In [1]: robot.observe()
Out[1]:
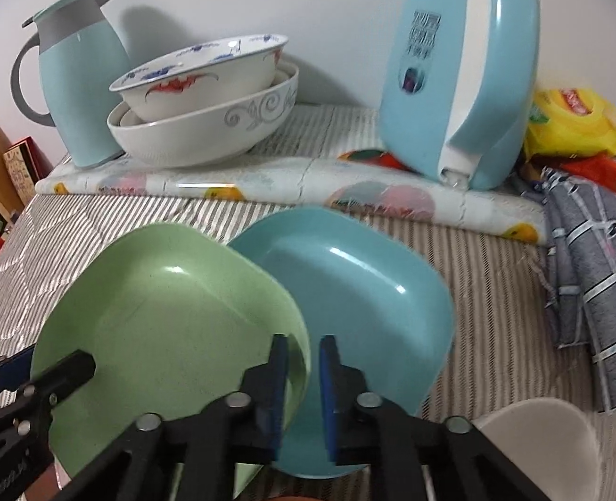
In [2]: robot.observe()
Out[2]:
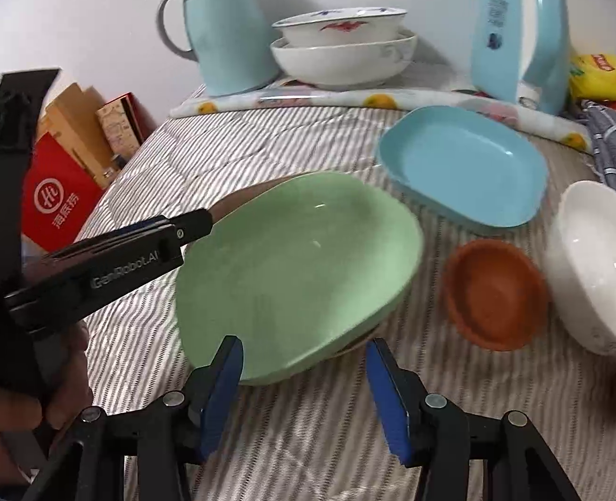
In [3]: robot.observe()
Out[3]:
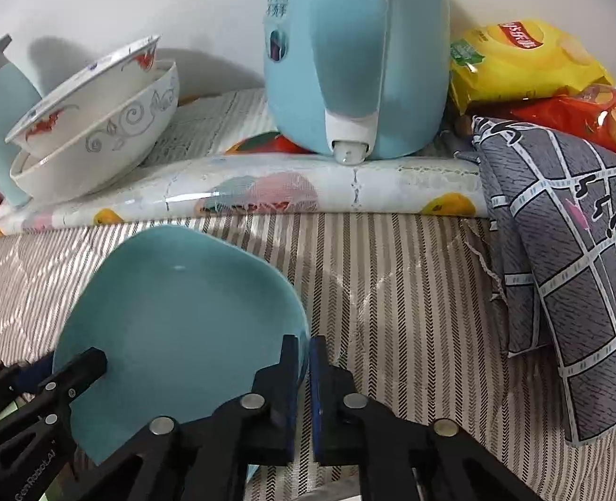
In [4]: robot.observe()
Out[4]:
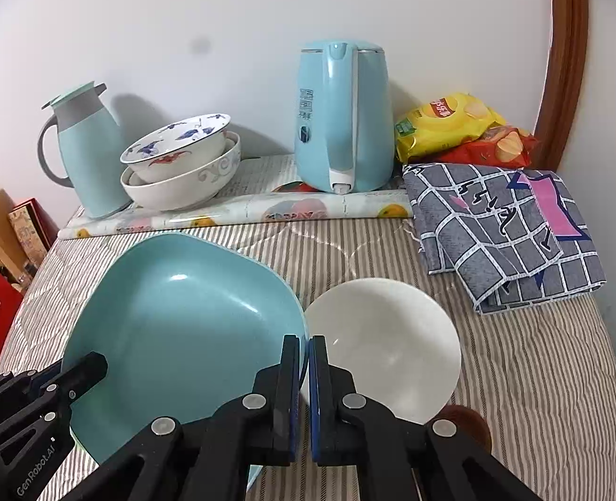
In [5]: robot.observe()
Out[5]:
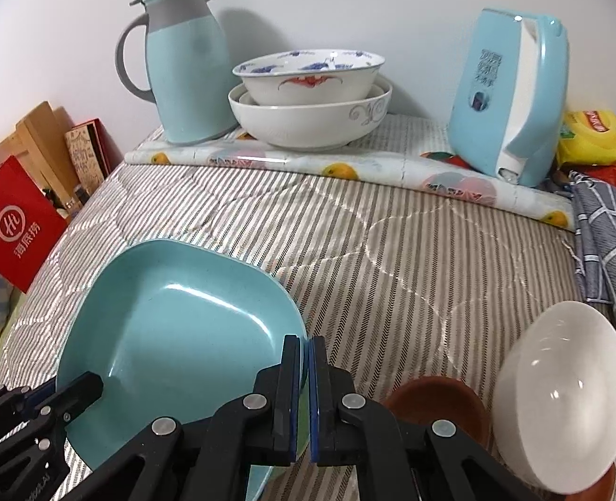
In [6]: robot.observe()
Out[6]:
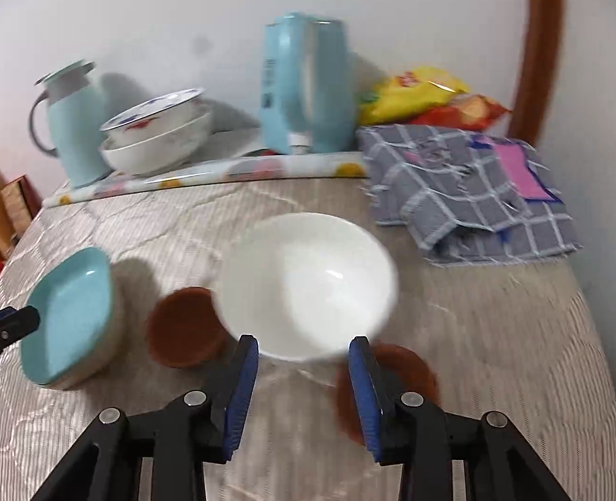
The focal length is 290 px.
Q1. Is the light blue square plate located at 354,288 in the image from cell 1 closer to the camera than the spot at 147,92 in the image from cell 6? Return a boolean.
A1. true

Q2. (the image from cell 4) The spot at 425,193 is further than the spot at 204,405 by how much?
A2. 16.4 centimeters

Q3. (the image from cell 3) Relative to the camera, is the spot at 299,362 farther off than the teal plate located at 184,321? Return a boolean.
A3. false

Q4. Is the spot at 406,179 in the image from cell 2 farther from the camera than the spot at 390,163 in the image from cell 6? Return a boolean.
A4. false

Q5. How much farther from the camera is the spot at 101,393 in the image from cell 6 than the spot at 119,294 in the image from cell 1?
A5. 3.9 centimeters

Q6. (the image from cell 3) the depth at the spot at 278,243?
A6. 17.9 centimeters

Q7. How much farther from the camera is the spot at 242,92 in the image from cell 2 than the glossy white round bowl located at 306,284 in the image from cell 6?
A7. 16.0 centimeters

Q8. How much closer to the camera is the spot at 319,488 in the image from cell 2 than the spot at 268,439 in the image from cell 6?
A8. 4.6 centimeters

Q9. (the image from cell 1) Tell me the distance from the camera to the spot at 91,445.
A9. 9.7 centimeters

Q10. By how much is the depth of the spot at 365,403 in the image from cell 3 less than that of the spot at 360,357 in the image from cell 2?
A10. 9.1 centimeters

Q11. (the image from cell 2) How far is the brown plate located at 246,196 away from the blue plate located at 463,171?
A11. 18.7 centimeters

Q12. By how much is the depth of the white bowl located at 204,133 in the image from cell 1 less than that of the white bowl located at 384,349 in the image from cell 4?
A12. 4.1 centimeters

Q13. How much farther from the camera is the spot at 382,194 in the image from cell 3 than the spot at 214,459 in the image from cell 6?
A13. 10.8 centimeters

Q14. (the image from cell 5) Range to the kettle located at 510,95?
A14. 20.5 centimeters

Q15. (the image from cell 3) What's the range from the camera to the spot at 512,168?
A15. 11.8 centimeters

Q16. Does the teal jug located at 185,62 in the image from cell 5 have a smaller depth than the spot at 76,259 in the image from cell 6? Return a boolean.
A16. false

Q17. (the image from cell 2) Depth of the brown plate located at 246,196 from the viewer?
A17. 21.0 centimeters

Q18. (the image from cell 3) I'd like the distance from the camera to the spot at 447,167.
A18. 16.5 centimeters

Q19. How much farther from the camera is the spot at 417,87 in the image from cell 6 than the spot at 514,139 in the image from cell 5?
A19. 15.7 centimeters

